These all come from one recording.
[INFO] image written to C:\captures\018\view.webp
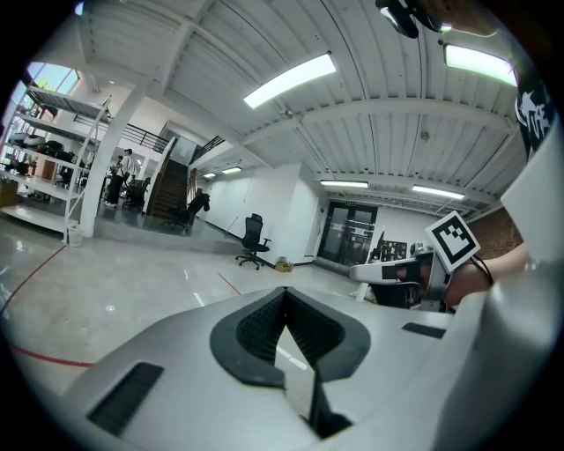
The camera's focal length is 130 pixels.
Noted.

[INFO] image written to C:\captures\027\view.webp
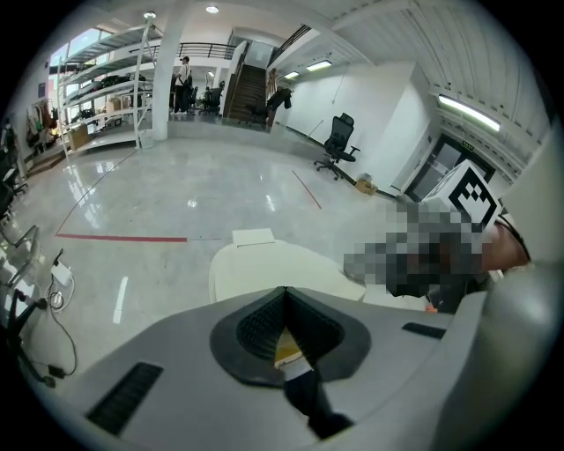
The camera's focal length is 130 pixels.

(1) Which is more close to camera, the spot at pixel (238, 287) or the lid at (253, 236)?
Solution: spot at pixel (238, 287)
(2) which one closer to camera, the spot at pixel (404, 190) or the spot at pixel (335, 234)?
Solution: spot at pixel (335, 234)
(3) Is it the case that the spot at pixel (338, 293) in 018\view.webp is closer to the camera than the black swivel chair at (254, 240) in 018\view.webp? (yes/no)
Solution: Yes
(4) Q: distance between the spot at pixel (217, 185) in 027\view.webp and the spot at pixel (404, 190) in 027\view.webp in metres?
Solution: 4.88
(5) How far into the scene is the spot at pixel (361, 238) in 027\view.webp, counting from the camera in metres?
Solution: 1.19
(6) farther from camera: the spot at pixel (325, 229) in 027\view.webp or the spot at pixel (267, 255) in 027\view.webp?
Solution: spot at pixel (325, 229) in 027\view.webp
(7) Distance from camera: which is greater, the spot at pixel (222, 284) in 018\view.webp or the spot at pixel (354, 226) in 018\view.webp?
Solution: spot at pixel (354, 226) in 018\view.webp
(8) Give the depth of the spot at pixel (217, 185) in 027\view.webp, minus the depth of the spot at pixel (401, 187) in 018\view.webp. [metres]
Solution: -1.70
